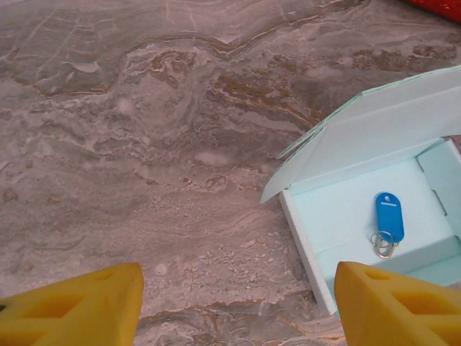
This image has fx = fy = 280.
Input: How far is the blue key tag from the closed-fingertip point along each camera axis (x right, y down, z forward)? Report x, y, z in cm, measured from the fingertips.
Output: (13.8, 2.0, 15.7)
